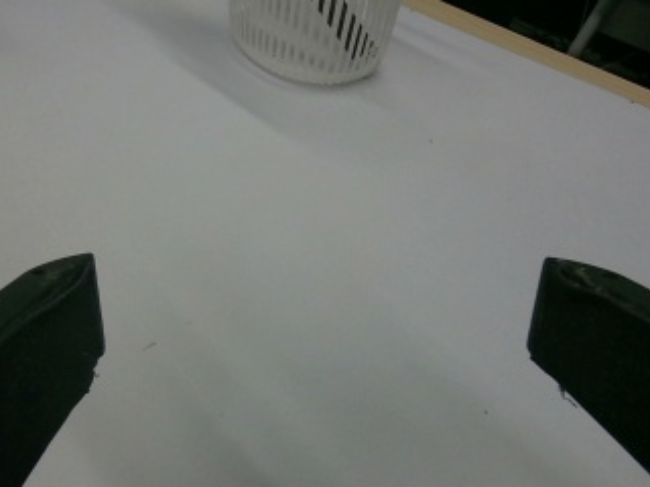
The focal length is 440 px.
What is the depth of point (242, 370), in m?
0.184
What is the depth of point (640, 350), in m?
0.071
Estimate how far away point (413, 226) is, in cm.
24.3
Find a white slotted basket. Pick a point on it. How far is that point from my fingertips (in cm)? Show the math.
Where the fingertips would meet: pixel (312, 268), depth: about 11.2 cm
White slotted basket: pixel (315, 41), depth: about 29.3 cm
Forward = object depth - fingertip depth = 29.3 - 11.2 = 18.1 cm
Right of the fingertips: about 1.7 cm
Down from the fingertips: about -14.1 cm
Straight-line distance = sqrt(forward^2 + right^2 + down^2) = sqrt(18.1^2 + 1.7^2 + (-14.1)^2) = 23.0 cm
